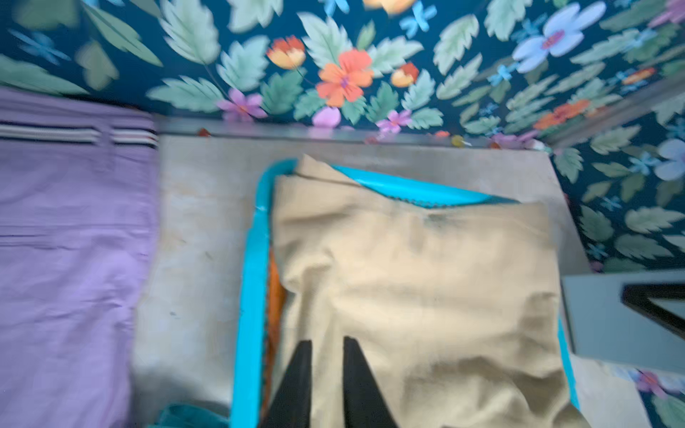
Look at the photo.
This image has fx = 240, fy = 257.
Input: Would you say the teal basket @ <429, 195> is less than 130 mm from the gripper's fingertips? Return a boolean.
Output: False
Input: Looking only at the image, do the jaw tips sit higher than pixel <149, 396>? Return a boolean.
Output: True
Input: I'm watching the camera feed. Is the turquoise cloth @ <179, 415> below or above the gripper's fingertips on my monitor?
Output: Below
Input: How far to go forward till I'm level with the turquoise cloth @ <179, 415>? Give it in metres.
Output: ~0.046 m
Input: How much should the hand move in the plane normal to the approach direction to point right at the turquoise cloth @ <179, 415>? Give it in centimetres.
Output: 13.2 cm left, 14.6 cm down
